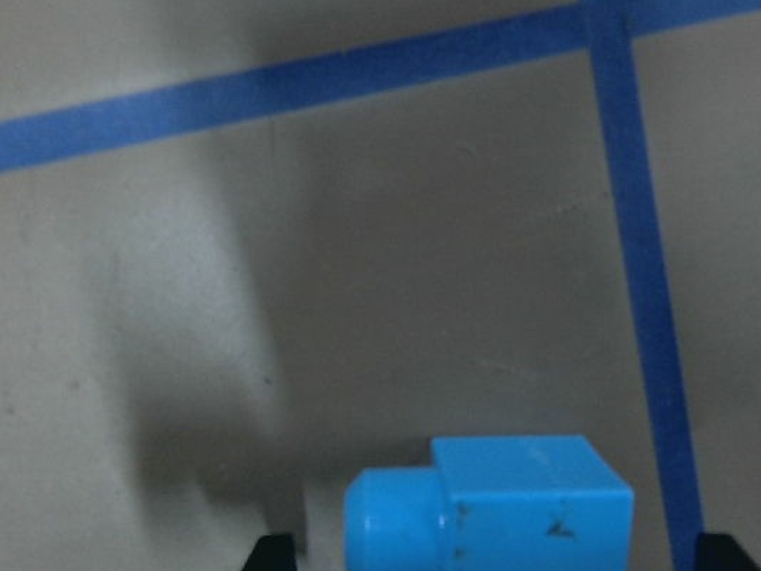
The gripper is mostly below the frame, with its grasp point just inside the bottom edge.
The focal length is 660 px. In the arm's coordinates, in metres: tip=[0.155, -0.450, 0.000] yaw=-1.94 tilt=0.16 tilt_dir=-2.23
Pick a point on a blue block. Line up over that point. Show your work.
Blue block: at (493, 547)
Spot straight below the gripper: (499, 545)
Error right in the image ≈ -0.007 m
Error up in the image ≈ 0.013 m
Image right, in the arm's axes = (cos(yaw), sin(yaw)) = (cos(-1.94), sin(-1.94)) = (-0.361, -0.933)
Image up, in the arm's axes = (-sin(yaw), cos(yaw)) = (0.933, -0.361)
Move = error right * image right + error up * image up = -0.007 * (-0.361, -0.933) + 0.013 * (0.933, -0.361) = (0.015, 0.002) m
New position = tip + move = (0.155, -0.450) + (0.015, 0.002) = (0.170, -0.448) m
Length of the move = sqrt(0.015^2 + 0.002^2) = 0.015 m
Lined up already (within 0.02 m)? 0.015 < 0.02, so yes
